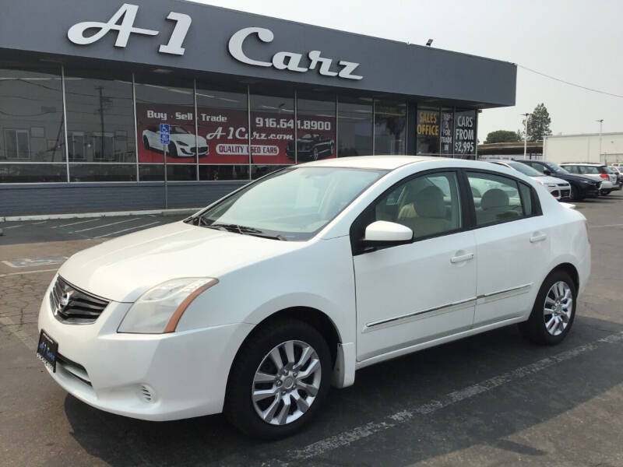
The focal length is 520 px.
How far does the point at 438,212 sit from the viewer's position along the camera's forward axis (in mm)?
3789

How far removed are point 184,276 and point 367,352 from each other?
1271 mm

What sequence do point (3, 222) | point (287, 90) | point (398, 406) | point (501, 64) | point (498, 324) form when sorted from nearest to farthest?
point (398, 406)
point (498, 324)
point (3, 222)
point (287, 90)
point (501, 64)

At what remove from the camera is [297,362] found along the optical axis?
118 inches

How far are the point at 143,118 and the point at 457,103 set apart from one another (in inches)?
525

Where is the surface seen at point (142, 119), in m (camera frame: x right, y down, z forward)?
(-5.09, -3.44, 15.76)

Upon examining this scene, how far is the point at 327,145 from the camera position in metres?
19.7

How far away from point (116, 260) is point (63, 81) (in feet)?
43.7

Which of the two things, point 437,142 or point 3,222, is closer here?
point 3,222

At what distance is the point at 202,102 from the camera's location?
16750mm

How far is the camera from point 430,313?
3.57m

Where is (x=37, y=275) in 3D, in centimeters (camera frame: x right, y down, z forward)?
(-372, 58, 710)

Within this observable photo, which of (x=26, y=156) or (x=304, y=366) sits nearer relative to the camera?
(x=304, y=366)

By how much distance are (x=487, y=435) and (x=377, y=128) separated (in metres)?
18.6

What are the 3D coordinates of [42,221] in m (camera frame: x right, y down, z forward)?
(-6.85, -0.31, 13.28)

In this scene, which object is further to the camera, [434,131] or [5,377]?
[434,131]

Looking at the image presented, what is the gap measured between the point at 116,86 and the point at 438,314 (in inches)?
557

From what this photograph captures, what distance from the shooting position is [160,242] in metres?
3.46

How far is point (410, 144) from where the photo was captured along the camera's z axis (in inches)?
864

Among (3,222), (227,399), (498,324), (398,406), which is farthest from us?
(3,222)

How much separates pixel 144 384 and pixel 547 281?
3393mm

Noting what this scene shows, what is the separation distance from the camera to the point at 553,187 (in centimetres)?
1898

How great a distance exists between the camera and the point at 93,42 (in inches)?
512
